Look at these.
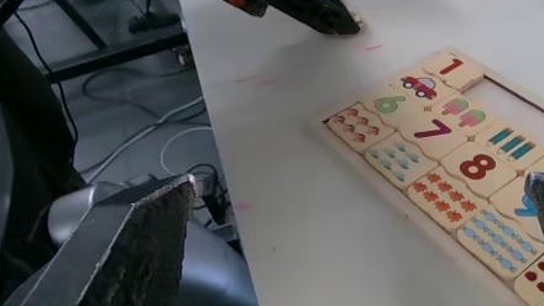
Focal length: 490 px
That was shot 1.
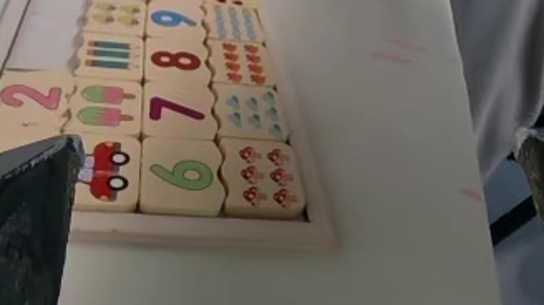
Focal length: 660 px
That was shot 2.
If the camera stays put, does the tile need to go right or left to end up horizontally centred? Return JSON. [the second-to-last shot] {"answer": "left"}
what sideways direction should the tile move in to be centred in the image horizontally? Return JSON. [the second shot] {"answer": "right"}
